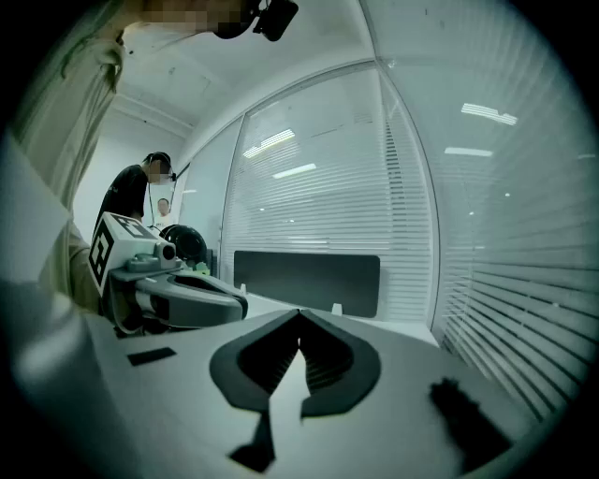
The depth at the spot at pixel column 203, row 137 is 138.1 centimetres.
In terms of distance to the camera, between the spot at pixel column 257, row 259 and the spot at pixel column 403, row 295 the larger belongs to the spot at pixel column 257, row 259.
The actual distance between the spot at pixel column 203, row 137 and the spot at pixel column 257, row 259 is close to 184.9 centimetres.
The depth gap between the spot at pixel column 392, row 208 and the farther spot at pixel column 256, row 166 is 37.3 centimetres.
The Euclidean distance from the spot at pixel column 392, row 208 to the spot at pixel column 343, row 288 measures 36.2 centimetres.
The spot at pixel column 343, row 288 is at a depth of 51.3 centimetres.
